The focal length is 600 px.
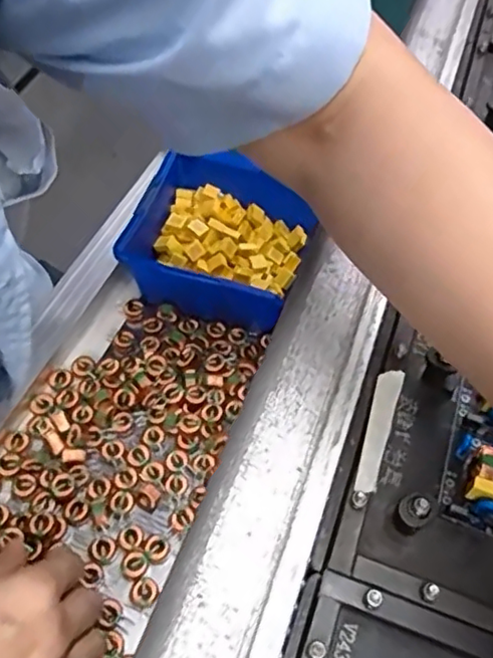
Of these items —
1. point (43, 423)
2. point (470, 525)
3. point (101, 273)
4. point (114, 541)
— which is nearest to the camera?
point (470, 525)

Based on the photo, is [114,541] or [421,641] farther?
[114,541]

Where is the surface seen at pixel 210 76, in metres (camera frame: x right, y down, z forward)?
(-0.013, -0.088, 0.212)

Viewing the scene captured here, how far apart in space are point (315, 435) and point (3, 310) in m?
0.146

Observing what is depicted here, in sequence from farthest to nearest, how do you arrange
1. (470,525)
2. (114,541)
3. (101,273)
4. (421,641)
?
(101,273) > (114,541) > (470,525) > (421,641)

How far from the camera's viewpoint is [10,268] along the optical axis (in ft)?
0.785

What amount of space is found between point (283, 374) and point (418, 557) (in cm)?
9.8

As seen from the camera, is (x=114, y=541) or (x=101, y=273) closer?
(x=114, y=541)

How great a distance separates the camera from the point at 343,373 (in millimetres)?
286

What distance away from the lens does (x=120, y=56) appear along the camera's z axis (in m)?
0.214

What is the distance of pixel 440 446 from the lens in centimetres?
27.5

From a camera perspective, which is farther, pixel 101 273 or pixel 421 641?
pixel 101 273

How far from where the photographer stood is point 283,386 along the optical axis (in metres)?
0.276

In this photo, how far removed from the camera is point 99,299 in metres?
0.432

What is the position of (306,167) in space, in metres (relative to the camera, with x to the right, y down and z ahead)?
(0.025, -0.066, 0.245)

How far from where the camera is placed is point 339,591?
8.95 inches

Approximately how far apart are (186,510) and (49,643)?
0.114m

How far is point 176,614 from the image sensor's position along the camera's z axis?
0.217 metres

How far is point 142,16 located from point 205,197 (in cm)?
26.1

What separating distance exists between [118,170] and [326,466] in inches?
16.30

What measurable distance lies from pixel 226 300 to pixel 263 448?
0.539 feet

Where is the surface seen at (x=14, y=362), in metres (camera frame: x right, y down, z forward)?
(-0.116, 0.017, 0.298)

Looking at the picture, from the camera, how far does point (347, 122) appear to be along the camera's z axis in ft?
0.735
